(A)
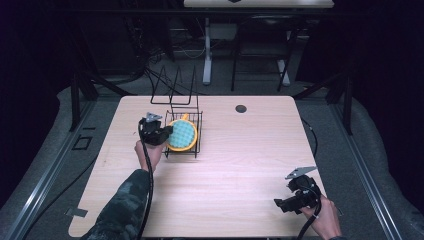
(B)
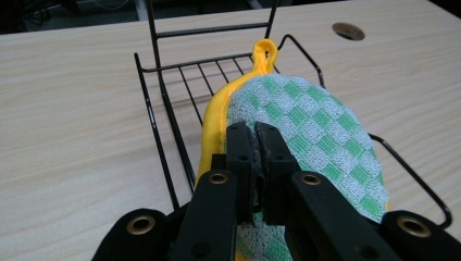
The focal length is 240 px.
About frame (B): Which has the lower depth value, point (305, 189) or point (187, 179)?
Point (305, 189) sits closer.
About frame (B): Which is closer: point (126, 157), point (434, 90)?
Point (126, 157) is nearer.
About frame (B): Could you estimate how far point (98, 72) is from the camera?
24.8 cm from the camera.
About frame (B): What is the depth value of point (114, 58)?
Its depth is about 26.3 cm.
